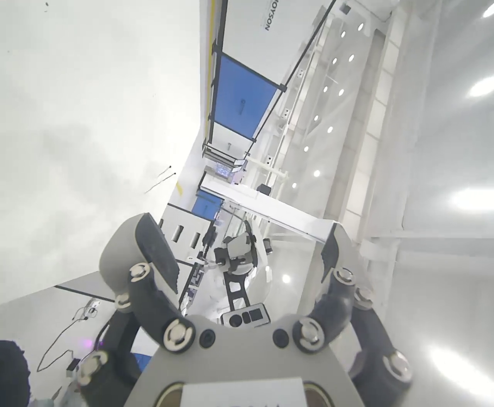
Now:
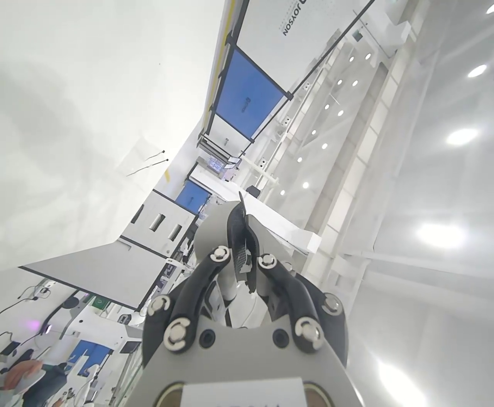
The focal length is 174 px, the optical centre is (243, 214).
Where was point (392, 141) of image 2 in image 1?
[402, 109]
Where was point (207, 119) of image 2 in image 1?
[208, 128]
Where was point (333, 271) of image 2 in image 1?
[362, 256]
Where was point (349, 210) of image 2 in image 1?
[368, 190]
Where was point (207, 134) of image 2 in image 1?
[210, 143]
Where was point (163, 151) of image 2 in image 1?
[170, 166]
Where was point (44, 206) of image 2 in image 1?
[83, 228]
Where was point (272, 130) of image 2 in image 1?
[273, 125]
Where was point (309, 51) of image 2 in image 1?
[294, 40]
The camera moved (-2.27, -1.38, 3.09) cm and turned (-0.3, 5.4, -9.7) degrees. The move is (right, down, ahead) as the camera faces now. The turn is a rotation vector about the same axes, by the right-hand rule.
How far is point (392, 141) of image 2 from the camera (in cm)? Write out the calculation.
In image 1: (402, 109)
Lens distortion: small
Without the rotation = (402, 109) rotated by (0.3, -5.4, 9.7) degrees = (388, 141)
Parallax in x = 388 - 392 = -4 px, too small to triangulate
Estimated depth ≈ 359.0 cm
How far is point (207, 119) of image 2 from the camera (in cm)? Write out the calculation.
In image 1: (208, 128)
Lens distortion: small
Without the rotation = (208, 128) rotated by (0.3, -5.4, 9.7) degrees = (206, 119)
Parallax in x = 206 - 207 = -1 px, too small to triangulate
Estimated depth ≈ 355.9 cm
